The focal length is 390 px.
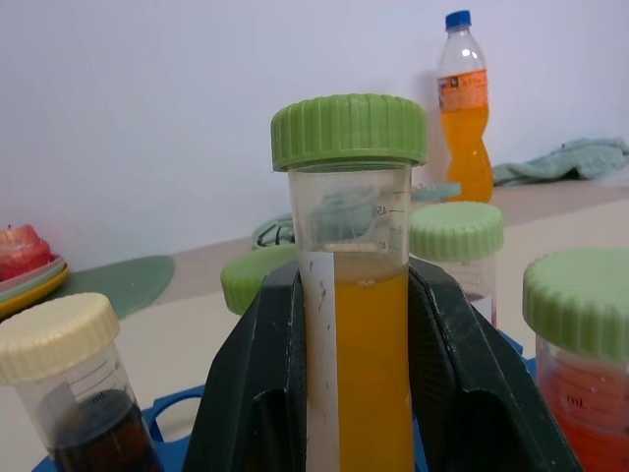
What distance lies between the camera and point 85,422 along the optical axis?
12.4 cm

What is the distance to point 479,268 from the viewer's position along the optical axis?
13.6cm

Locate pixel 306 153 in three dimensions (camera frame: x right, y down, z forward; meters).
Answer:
(-0.002, -0.016, 0.074)

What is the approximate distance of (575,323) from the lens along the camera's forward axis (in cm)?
8.3

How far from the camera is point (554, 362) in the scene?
93 mm

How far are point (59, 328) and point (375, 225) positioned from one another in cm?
10.1

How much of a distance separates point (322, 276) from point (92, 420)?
0.101 meters

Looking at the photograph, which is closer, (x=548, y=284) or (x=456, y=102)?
(x=548, y=284)

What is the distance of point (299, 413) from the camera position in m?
0.063

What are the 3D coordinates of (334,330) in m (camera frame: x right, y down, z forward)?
(0.004, 0.019, 0.079)

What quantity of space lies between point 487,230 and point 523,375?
82 mm

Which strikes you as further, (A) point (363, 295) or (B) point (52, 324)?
(B) point (52, 324)

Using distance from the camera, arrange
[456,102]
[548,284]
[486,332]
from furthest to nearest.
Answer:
[456,102] > [548,284] > [486,332]

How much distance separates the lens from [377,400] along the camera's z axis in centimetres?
8.1

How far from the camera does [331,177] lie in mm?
78

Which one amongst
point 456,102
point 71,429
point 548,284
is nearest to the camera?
point 548,284

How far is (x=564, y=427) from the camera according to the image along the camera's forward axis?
9.8 cm

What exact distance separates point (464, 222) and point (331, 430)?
0.280ft

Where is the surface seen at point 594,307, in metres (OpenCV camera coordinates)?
(0.058, 0.015, 0.081)

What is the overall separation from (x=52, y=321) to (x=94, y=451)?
0.046 metres

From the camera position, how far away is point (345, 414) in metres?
0.081

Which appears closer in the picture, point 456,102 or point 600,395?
point 600,395

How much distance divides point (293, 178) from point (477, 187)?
50.0cm
